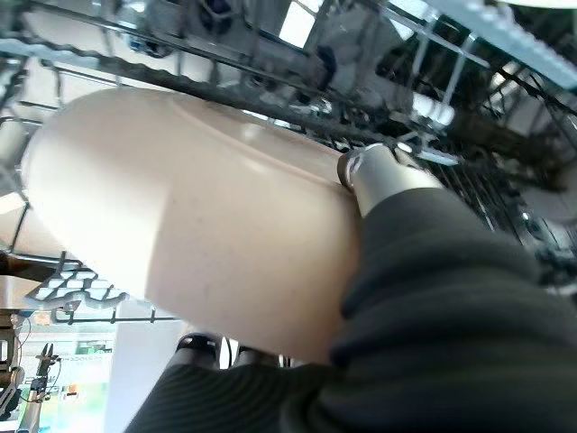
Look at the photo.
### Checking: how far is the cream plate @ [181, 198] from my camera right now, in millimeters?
Around 80 mm.

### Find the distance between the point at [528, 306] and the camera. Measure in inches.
1.7 in.

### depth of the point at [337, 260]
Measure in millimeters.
About 80 mm.

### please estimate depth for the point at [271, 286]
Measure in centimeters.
Estimated at 7.7 cm.

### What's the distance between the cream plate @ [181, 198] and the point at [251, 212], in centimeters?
approx 2.0 cm

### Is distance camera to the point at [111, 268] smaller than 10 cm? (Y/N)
Y

